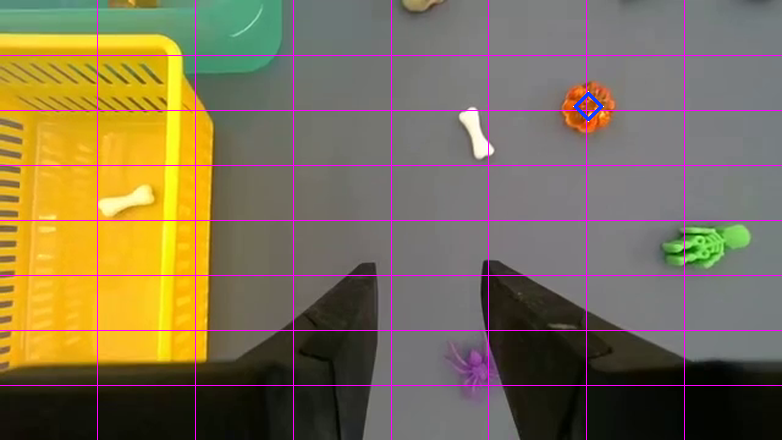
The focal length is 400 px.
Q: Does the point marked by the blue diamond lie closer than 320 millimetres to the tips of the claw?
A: Yes.
